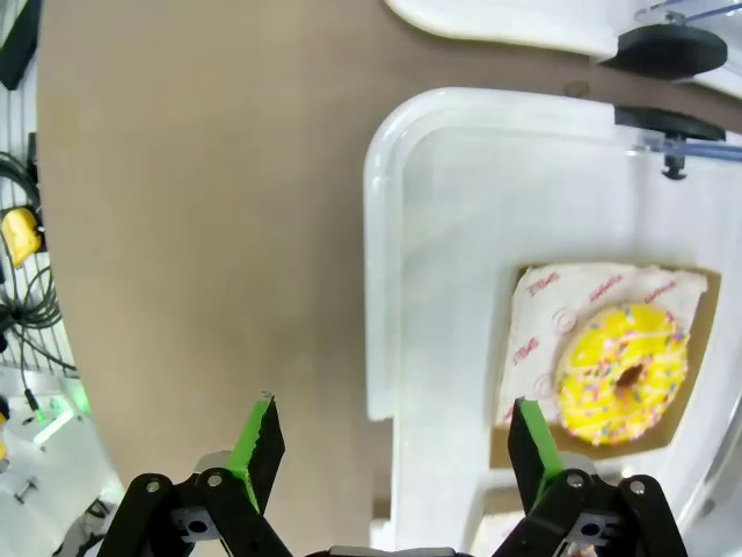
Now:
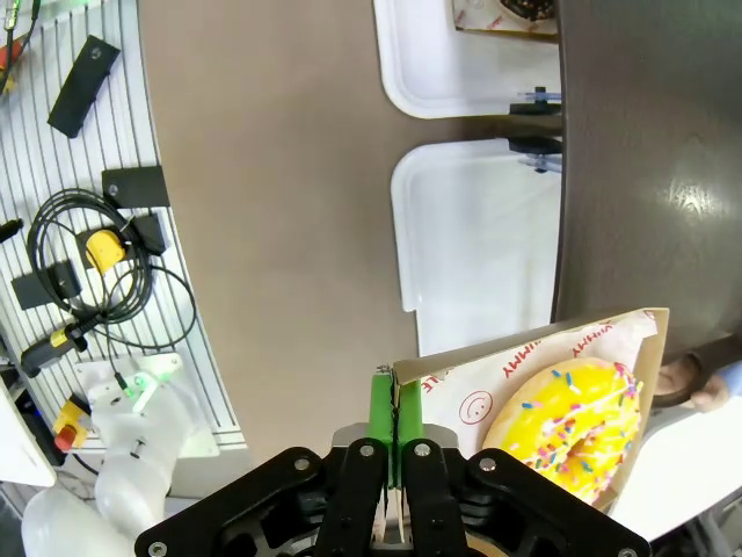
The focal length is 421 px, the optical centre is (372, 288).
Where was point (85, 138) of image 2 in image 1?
[23, 93]
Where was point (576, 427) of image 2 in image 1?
moved
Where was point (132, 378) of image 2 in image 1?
[48, 400]
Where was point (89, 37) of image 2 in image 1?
out of view
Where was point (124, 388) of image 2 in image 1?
[35, 409]
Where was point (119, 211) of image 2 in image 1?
[37, 187]
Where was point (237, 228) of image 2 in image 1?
[113, 220]
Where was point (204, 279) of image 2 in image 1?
[73, 295]
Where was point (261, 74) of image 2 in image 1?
out of view
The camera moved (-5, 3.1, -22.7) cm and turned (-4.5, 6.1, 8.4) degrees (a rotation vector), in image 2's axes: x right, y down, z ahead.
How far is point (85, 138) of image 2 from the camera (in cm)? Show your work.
Match in image 1: (23, 93)
Lens distortion: too large to triangulate
Depth by eye ≈ 49.6 cm
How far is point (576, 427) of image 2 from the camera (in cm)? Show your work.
Match in image 1: it moved, so can't triangulate
Depth by eye ≈ 16.1 cm
